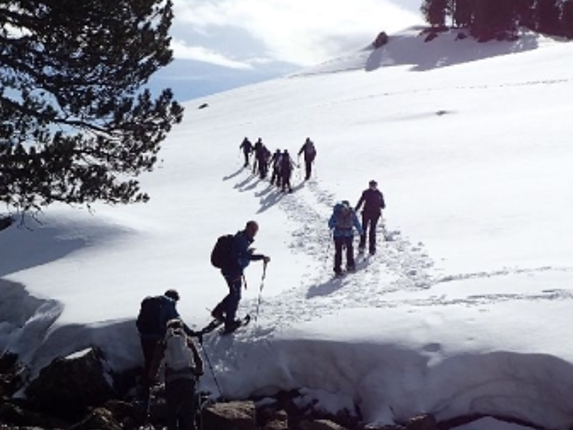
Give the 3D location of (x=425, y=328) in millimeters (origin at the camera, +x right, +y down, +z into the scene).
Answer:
(2276, 1864, 12312)

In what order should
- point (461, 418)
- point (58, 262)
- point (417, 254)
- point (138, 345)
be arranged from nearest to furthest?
point (461, 418)
point (138, 345)
point (417, 254)
point (58, 262)

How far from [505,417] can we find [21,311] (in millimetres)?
12147

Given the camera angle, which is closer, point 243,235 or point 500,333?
point 500,333

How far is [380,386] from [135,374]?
4608 mm

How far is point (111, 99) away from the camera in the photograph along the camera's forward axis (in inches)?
469

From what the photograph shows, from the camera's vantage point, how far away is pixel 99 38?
1141 cm

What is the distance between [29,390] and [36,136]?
4683 millimetres

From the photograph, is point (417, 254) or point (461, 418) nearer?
point (461, 418)

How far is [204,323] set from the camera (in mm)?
14628

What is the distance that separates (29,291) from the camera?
1872cm

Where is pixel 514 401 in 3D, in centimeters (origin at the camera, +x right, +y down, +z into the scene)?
(328, 270, 1082)

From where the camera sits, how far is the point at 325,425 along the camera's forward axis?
1078 centimetres

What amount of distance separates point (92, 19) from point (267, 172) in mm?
27449

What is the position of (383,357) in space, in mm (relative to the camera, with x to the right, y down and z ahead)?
(1535, 2265, 11912)

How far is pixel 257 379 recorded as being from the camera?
1274 centimetres

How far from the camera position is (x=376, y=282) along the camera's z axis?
53.3ft

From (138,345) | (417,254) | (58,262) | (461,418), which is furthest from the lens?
(58,262)

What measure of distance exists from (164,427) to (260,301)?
13.9 ft

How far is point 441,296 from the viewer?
553 inches

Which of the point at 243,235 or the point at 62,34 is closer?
the point at 62,34

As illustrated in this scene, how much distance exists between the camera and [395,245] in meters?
19.9

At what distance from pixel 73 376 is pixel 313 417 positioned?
4235 mm
